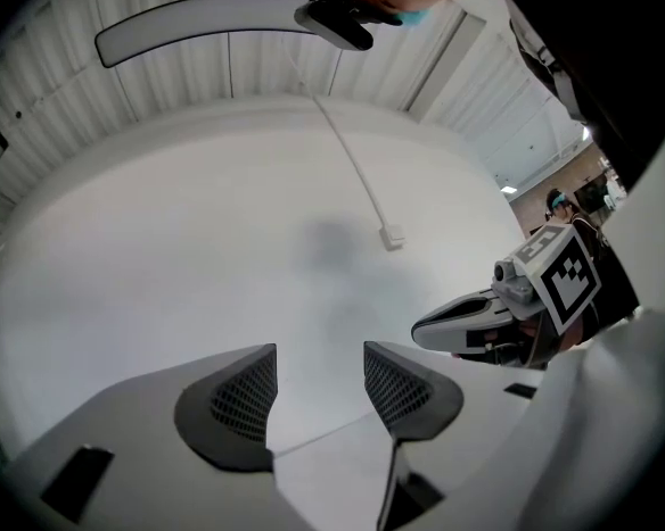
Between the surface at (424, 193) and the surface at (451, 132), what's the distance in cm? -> ~150.2 cm
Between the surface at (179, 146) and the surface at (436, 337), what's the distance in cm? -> ~112.6 cm
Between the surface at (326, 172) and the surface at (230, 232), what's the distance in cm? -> ~47.1 cm
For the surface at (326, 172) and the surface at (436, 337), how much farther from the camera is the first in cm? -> ~53.1 cm
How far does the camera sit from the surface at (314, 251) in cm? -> ~57.0 cm
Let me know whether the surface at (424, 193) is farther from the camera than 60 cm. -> yes
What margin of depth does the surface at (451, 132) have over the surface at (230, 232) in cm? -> ~91.3 cm
